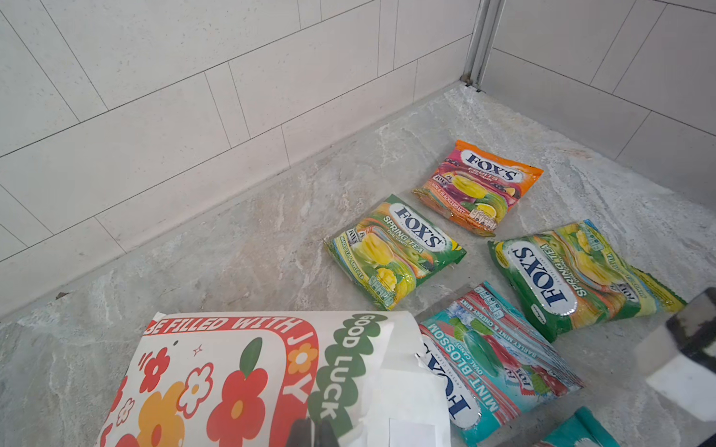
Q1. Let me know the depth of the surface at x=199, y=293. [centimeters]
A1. 43 cm.

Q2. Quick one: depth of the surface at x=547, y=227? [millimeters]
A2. Maybe 514 mm.

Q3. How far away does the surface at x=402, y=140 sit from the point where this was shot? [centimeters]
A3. 64 cm, roughly.

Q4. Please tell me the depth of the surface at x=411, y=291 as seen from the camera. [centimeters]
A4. Somewhere near 44 cm.

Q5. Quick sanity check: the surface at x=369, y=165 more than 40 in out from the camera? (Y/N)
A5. N.

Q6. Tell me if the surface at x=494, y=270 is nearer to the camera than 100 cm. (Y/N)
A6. Y.

